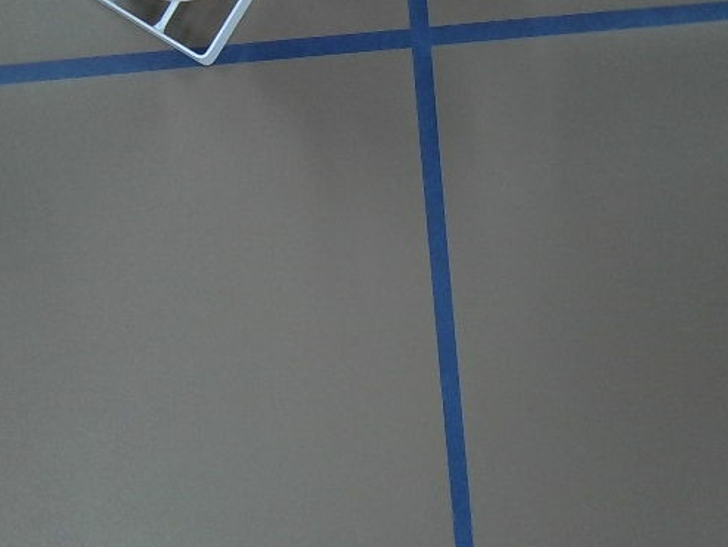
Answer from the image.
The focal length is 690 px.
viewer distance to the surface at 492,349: 36 centimeters
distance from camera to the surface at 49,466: 36 centimeters
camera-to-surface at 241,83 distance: 35 centimeters
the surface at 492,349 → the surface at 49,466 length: 24 centimeters
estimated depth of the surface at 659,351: 36 centimeters
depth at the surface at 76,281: 36 centimeters
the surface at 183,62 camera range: 35 centimeters
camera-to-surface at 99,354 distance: 36 centimeters
